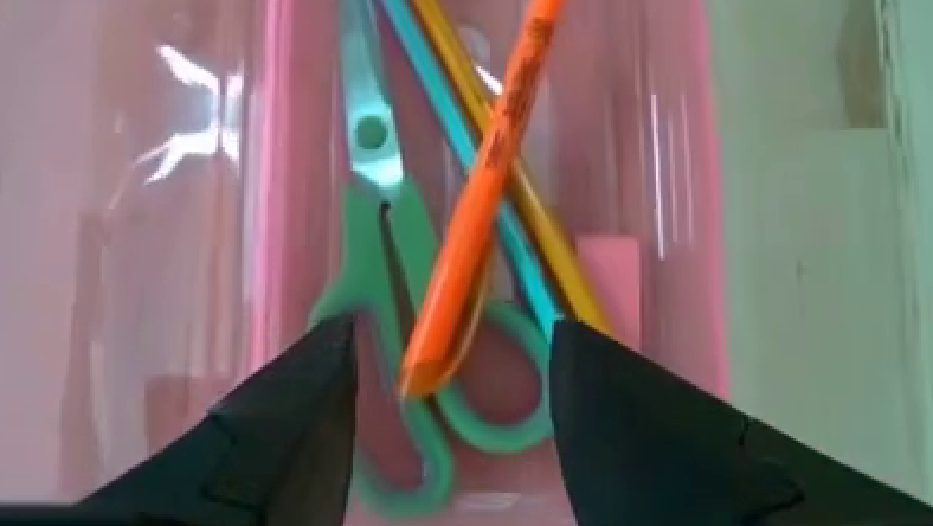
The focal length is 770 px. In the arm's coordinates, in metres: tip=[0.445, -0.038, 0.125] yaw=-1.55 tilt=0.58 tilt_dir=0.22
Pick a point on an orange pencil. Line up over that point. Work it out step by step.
Orange pencil: pixel (429, 363)
Where the gripper would land: (484, 377)
Offset right in the image ≈ -0.016 m
Offset up in the image ≈ 0.003 m
Image right, in the arm's axes = (cos(yaw), sin(yaw)) = (cos(-1.55), sin(-1.55)) = (0.021, -1.000)
Image up, in the arm's axes = (-sin(yaw), cos(yaw)) = (1.000, 0.021)
Move = offset right × image right + offset up × image up = -0.016 × (0.021, -1.000) + 0.003 × (1.000, 0.021) = (0.003, 0.016) m
Target = tip + move = (0.445, -0.038) + (0.003, 0.016) = (0.448, -0.022) m
Distance to move = √(0.003² + 0.016²) = 0.016 m
Lined up before the move (within 0.02 m)? 0.016 < 0.02, so yes
